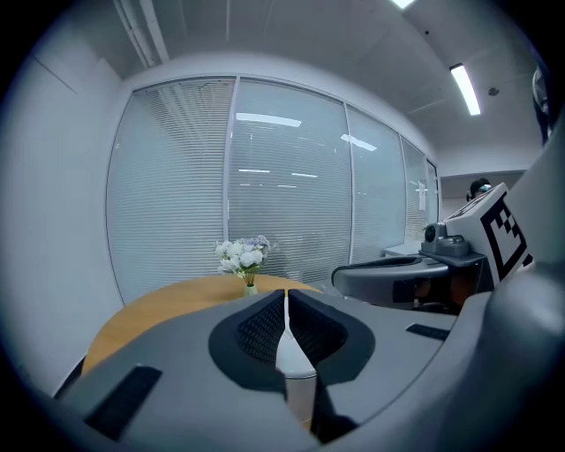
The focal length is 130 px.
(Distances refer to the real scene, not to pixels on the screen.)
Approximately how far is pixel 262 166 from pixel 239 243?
0.67m

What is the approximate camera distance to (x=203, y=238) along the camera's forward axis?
31.63 inches

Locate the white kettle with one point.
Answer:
(298, 376)

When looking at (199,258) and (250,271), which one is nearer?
(250,271)

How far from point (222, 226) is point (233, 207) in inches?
5.73

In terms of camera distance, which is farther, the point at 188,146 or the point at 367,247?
the point at 367,247

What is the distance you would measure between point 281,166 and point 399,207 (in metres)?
1.60

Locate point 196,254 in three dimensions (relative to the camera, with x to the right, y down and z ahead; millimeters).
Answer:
(-583, 198, 792)

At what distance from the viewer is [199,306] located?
18.04 inches

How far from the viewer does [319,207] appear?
1039 millimetres

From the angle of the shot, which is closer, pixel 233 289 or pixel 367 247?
pixel 233 289

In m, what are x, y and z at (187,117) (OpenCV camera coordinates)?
(-0.703, -0.791, 0.691)

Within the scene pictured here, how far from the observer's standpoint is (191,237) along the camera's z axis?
2.550ft

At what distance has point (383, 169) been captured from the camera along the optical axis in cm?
126.8

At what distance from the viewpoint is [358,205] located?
3.811 feet

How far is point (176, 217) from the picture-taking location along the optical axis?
2.424 feet

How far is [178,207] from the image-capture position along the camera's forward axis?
0.74m

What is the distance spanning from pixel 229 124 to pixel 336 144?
0.92 m
